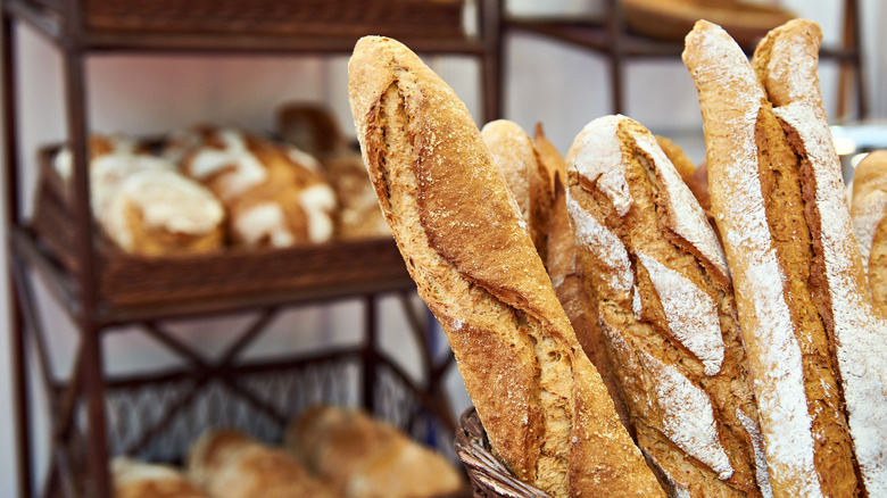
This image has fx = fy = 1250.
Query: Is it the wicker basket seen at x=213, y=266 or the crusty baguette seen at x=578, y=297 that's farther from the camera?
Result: The wicker basket.
